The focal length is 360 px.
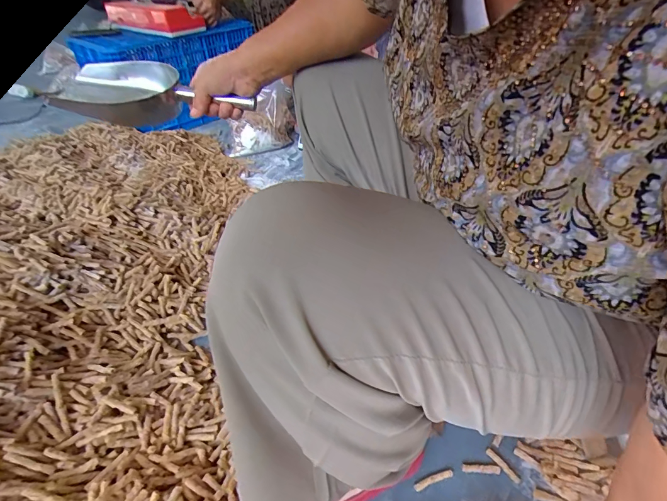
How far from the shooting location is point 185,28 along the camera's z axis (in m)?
1.26

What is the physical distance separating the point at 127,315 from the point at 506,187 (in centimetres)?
66.4

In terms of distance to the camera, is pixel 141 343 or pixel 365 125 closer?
pixel 365 125

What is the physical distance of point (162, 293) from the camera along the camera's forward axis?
2.217ft

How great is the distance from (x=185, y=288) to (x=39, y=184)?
1.583 feet

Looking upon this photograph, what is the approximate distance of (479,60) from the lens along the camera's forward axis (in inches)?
6.99

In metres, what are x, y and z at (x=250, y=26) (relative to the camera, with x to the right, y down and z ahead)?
(-0.338, -0.917, 1.475)

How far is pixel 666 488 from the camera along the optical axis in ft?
0.51

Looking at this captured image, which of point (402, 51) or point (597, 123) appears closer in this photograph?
point (597, 123)

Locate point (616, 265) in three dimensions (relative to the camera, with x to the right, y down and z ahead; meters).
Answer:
(0.113, 0.006, 0.144)

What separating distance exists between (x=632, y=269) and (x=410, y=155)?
1.121 ft

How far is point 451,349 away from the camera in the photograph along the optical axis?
18.6 centimetres

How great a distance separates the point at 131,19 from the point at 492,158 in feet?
5.46

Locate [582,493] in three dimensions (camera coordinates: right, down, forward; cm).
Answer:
(30.8, 30.1, 44.7)

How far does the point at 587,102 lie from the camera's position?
0.408ft

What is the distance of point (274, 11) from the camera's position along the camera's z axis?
132.9 cm

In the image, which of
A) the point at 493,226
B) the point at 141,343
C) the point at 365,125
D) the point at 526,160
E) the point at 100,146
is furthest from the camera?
the point at 100,146

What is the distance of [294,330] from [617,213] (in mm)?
134

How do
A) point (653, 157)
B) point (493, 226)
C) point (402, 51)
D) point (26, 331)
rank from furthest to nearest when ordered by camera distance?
1. point (26, 331)
2. point (402, 51)
3. point (493, 226)
4. point (653, 157)

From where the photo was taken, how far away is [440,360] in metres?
0.18

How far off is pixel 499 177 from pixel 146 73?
57.0cm

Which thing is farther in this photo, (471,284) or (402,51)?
(402,51)

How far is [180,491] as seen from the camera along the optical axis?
0.42 m
